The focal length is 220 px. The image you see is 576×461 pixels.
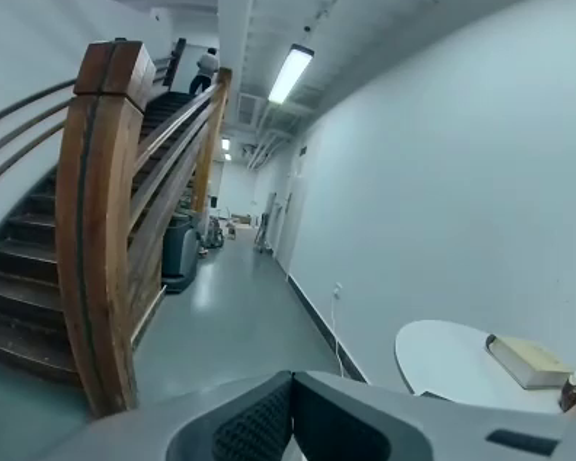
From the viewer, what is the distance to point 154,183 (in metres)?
0.908

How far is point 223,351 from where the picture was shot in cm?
120.1

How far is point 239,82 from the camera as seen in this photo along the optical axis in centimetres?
262.8

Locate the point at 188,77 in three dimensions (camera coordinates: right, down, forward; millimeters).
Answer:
(-1868, -2994, 3720)

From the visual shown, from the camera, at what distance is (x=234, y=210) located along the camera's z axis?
14.279ft

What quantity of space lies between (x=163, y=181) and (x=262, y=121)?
281.2 cm

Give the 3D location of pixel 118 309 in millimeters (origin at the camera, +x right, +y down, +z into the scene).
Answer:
(-516, 219, 538)

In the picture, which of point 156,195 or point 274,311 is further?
point 274,311

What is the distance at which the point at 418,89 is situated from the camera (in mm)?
1141

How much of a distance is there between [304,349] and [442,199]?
1.254 metres

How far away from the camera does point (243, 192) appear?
432.1 cm

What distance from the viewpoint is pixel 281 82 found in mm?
2148

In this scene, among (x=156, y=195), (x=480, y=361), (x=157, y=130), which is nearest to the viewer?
(x=480, y=361)

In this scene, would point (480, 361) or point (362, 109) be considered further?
point (362, 109)

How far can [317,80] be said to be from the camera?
251.4 cm

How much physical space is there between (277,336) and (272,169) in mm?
3341

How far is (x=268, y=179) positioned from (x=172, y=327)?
3395 millimetres

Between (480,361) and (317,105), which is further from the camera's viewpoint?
(317,105)

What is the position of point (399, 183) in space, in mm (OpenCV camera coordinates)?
(636, -283, 1203)

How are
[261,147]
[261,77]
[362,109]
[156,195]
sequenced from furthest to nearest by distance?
[261,147] > [261,77] > [362,109] > [156,195]

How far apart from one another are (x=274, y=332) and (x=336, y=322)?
0.479m

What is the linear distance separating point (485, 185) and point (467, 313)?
507 mm

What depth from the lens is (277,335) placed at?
59.12 inches
